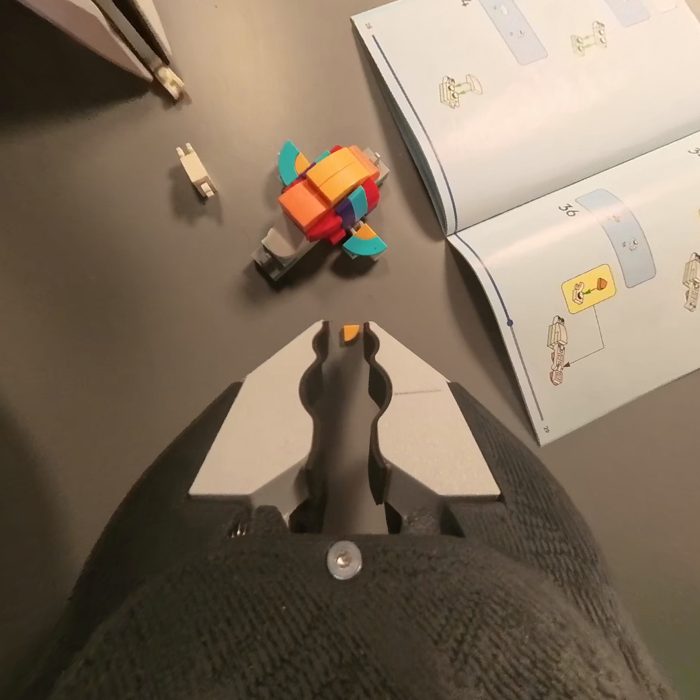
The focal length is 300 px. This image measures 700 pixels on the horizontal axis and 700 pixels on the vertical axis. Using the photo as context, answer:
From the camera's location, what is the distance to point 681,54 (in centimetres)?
16.4

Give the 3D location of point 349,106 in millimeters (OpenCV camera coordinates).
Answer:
(-1, -128, 160)

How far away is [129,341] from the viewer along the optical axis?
0.147 metres

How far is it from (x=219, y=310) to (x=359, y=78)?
14.4cm

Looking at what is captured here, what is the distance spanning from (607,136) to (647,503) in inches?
7.84

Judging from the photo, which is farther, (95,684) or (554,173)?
(554,173)

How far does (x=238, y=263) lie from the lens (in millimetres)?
153

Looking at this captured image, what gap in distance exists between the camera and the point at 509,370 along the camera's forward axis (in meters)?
0.163

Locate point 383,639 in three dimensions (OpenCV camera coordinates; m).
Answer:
(0.005, 0.040, 0.042)

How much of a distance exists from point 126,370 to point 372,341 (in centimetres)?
12.2

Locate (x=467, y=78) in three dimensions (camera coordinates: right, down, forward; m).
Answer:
(0.060, -0.141, 0.158)

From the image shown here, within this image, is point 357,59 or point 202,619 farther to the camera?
point 357,59

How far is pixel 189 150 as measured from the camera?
5.72 inches

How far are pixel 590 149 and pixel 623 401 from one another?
136 millimetres

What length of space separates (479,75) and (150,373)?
227 millimetres

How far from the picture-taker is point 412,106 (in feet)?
0.504

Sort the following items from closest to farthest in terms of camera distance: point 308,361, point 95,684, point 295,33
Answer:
1. point 95,684
2. point 308,361
3. point 295,33

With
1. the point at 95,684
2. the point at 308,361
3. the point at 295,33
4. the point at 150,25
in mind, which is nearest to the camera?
the point at 95,684

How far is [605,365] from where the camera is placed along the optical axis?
16.1 centimetres

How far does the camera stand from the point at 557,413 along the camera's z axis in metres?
0.161

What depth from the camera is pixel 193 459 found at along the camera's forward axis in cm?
7.1

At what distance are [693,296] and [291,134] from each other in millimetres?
226

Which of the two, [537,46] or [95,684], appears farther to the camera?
[537,46]
